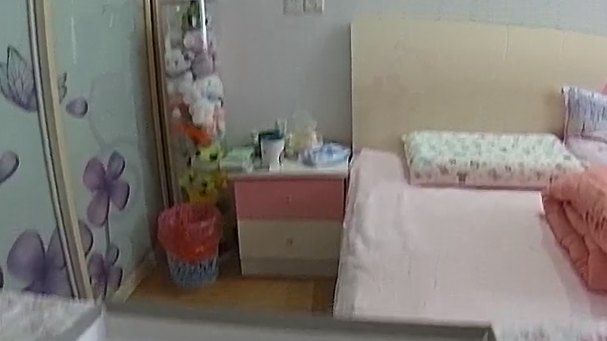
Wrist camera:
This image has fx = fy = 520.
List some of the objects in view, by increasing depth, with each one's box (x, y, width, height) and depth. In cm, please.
1. floral pillow: [404, 132, 180, 57], 175.8 cm
2. red trash bin: [157, 204, 66, 84], 201.8 cm
3. pink white nightstand: [229, 162, 120, 115], 204.5 cm

